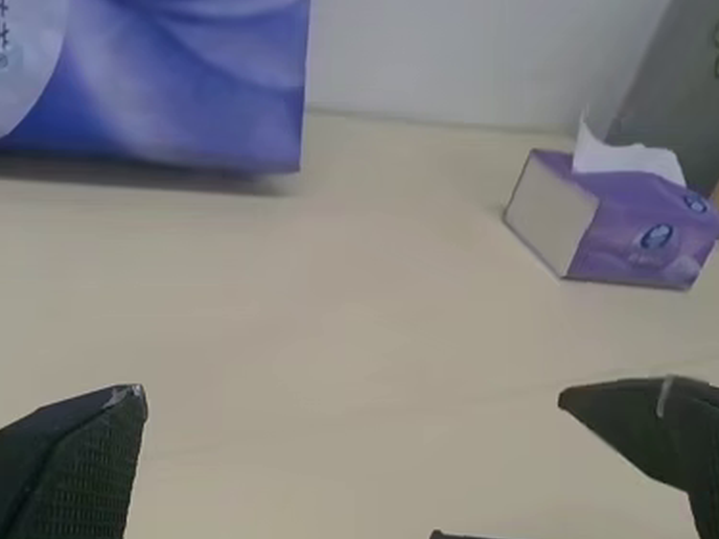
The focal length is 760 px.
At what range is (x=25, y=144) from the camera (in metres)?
0.411

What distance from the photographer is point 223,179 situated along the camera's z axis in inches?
19.79

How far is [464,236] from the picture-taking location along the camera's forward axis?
538mm

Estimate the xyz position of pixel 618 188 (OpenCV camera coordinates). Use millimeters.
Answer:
(177, -55, 529)

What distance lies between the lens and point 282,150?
48.8 cm

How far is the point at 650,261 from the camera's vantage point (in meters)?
0.547

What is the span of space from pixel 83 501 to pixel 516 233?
20.80 inches

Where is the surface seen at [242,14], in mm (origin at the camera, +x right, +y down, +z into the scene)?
(-71, -154, 470)

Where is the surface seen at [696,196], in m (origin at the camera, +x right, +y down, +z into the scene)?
(0.244, -0.052, 0.557)

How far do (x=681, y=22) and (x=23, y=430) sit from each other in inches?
37.99

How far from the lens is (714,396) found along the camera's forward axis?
88 millimetres

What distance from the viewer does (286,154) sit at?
49.0 centimetres

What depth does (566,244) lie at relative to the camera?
0.533 metres

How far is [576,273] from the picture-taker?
20.89 inches
